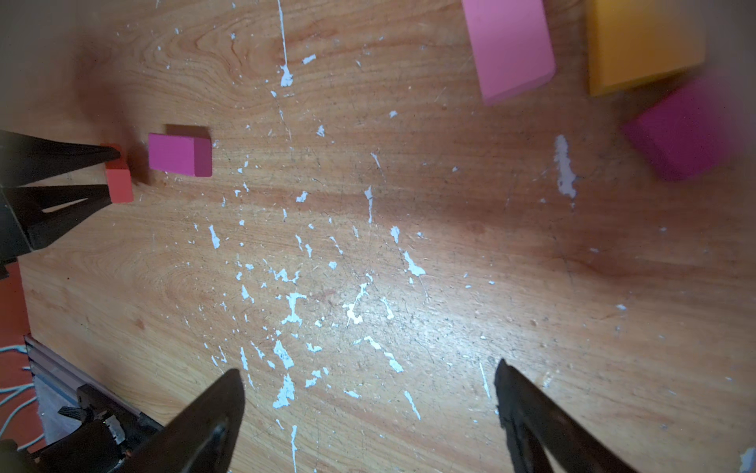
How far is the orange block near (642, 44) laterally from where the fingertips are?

right: 0.103 m

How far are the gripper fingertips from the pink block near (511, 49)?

0.142 m

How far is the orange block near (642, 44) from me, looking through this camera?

0.101 m

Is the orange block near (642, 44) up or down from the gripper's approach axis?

up

